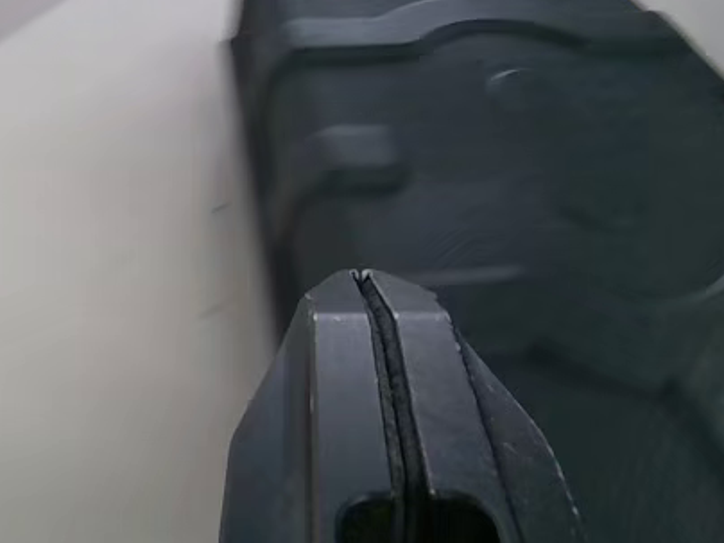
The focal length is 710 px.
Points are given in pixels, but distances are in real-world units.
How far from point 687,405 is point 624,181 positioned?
5.9 cm

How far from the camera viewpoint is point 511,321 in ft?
0.43

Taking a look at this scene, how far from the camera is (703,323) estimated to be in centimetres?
13.7

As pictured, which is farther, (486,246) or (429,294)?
(486,246)

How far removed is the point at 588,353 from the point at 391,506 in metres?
0.08

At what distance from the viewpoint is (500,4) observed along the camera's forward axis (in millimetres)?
208

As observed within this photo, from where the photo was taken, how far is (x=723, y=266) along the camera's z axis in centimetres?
14.8

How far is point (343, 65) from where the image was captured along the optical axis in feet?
0.60

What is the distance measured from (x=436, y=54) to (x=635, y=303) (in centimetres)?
8.7

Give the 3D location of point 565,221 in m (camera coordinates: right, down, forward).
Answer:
(0.043, -0.011, 0.157)

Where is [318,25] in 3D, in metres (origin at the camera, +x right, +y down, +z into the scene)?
(-0.012, -0.067, 0.192)

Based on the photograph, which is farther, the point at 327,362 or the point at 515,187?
the point at 515,187

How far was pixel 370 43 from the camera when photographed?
0.19 meters

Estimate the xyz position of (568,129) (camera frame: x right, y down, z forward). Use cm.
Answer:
(5.0, -3.5, 17.7)

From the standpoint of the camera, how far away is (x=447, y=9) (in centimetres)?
20.2

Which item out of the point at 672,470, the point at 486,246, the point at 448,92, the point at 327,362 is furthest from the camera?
the point at 448,92

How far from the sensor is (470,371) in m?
0.07

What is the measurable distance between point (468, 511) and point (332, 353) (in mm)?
19

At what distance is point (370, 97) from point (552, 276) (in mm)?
65

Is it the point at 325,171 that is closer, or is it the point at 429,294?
the point at 429,294

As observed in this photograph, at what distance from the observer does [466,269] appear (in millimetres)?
137

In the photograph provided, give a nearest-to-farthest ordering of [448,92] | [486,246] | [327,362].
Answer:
[327,362], [486,246], [448,92]
